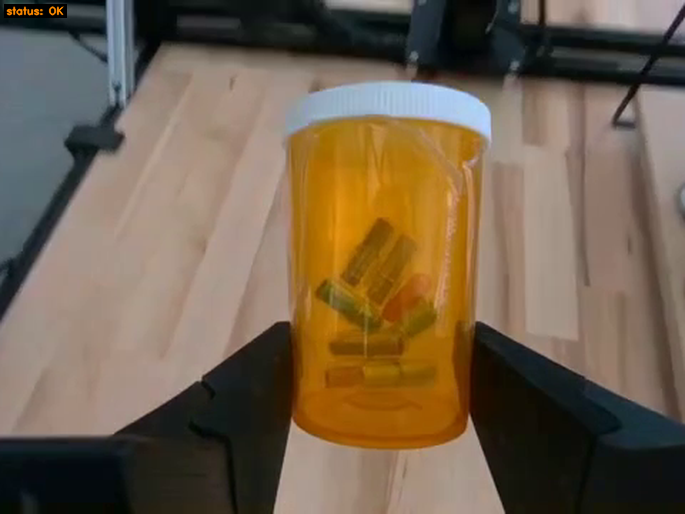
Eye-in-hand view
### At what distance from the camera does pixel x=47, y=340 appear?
About 0.375 m from the camera.

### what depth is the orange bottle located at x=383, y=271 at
Around 0.087 m.

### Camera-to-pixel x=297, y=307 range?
Around 0.095 m.

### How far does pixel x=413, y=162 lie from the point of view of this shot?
0.086 m.

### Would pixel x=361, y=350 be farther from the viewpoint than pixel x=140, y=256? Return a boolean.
False

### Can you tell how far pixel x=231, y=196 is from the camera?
0.445 m, roughly.

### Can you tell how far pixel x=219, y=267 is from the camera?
Somewhere near 0.406 m.

